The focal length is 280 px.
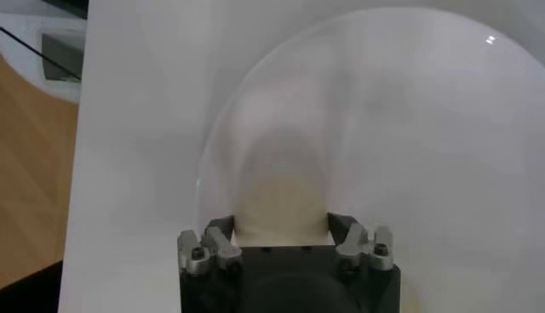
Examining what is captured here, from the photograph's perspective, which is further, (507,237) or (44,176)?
(44,176)

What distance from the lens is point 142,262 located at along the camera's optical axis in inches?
10.07

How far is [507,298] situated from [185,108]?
1.066 feet

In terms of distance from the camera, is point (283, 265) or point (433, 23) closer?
point (283, 265)

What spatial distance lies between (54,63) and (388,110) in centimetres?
92.1

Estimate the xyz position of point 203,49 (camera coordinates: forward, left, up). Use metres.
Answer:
(0.247, 0.062, 0.099)

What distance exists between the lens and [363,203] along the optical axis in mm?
241

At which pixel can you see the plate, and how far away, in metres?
(409,128), 0.235 metres

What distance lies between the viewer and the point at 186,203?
9.95 inches

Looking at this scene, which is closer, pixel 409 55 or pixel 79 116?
pixel 409 55

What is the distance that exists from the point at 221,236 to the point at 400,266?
16.3 cm

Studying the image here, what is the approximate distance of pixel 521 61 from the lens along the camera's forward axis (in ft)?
0.716

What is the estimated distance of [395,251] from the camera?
9.51 inches

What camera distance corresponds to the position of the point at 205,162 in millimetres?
228

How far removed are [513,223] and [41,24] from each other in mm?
1054

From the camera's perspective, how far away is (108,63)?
251 mm

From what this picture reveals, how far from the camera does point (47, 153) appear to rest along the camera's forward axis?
929 mm

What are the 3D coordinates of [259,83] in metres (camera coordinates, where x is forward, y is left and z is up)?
(0.222, 0.012, 0.062)
